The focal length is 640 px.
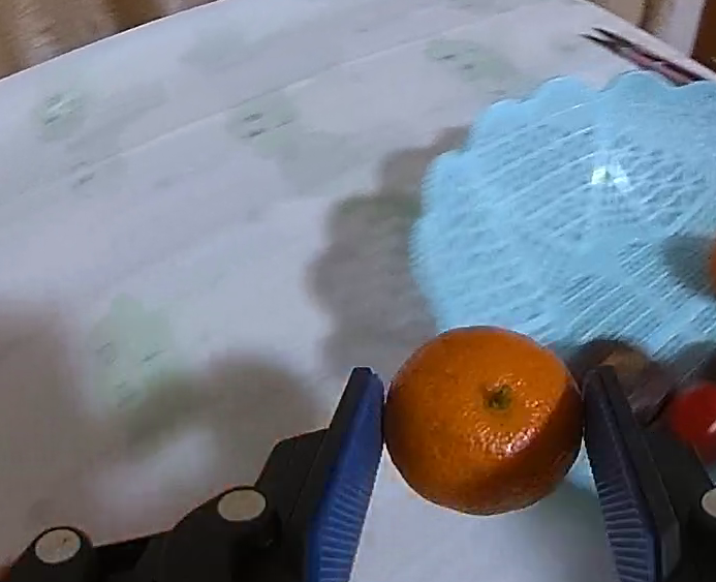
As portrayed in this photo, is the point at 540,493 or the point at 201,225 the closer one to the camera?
the point at 540,493

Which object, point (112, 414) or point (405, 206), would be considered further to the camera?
point (405, 206)

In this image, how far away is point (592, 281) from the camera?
0.260 metres

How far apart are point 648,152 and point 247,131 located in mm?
215

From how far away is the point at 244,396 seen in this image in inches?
9.63

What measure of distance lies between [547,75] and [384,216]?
0.159 metres

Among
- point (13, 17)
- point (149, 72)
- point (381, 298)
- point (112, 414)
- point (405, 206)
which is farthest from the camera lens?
point (13, 17)

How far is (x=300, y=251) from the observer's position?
0.289m

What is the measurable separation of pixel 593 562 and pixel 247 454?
127 millimetres

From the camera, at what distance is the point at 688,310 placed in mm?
244

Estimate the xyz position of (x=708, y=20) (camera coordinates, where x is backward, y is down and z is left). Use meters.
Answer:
(-1.335, -0.688, -0.877)

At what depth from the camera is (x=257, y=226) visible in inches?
11.84

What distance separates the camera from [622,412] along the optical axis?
0.095 m

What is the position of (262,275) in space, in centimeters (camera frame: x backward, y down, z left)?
(-28.3, -0.6, 4.3)

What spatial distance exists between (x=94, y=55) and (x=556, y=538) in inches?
15.54

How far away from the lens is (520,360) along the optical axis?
11.6 cm

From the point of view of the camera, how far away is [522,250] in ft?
0.859
